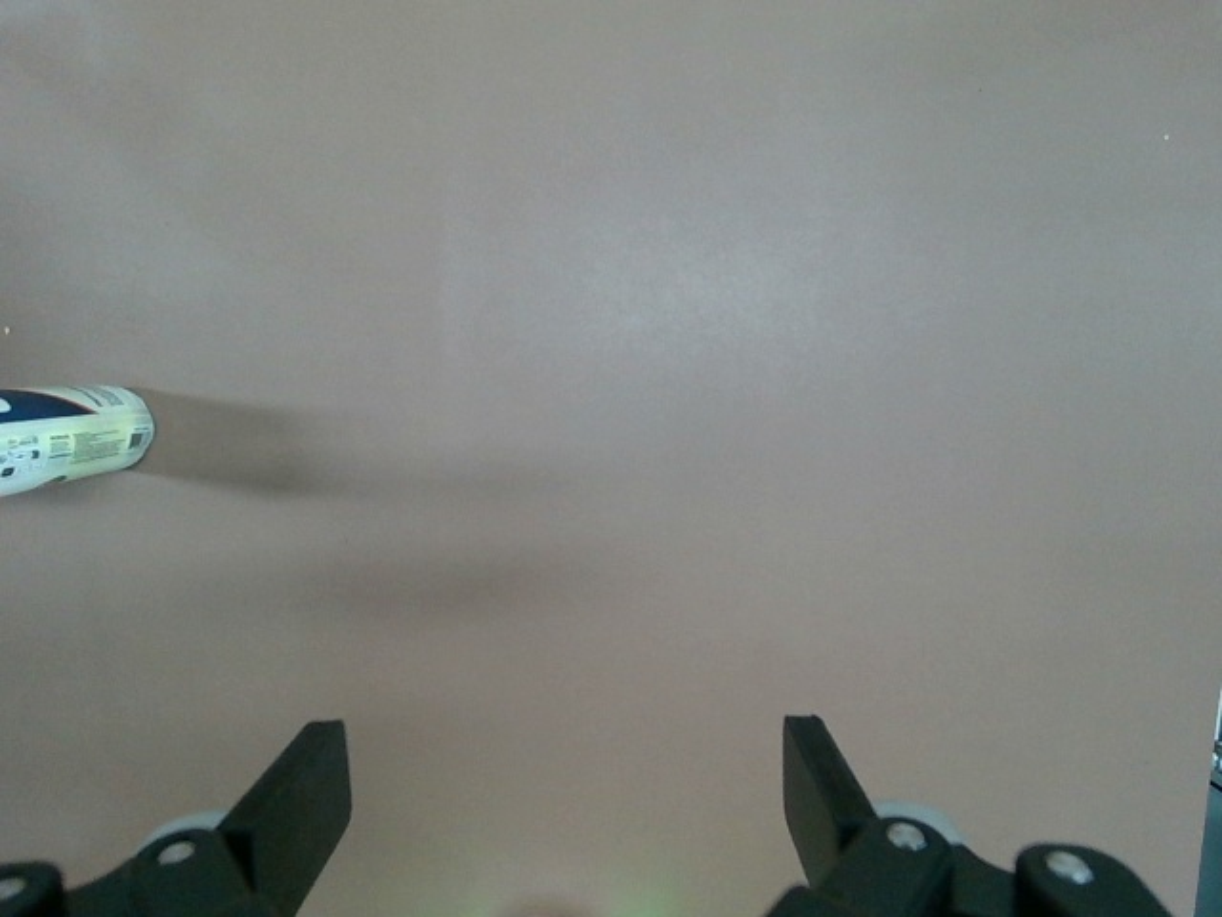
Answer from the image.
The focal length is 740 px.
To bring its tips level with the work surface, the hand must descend 51.1 centimeters.
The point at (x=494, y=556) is 0.0 centimeters above the work surface.
